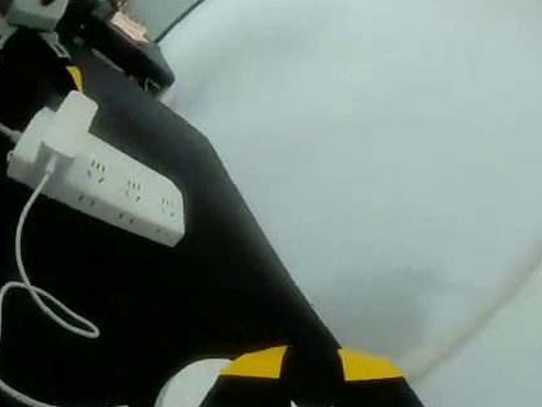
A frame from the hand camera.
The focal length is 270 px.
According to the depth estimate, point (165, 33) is 211 cm from the camera.
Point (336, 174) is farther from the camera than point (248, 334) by 28 cm.
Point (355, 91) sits 61 cm from the camera.
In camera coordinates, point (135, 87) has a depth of 60 cm.
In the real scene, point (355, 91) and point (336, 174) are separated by 24 cm, point to point.
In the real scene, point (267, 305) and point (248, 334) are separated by 9 cm, point to point.
